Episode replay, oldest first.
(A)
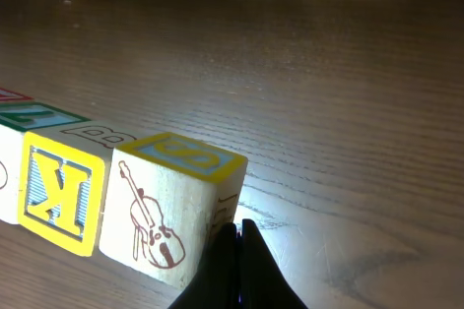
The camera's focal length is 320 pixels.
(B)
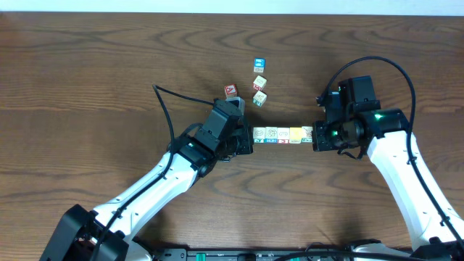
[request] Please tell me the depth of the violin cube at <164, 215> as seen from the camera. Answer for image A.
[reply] Depth: 8.0 centimetres.
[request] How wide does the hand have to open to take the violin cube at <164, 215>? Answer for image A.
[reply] Somewhere near 3.2 centimetres.
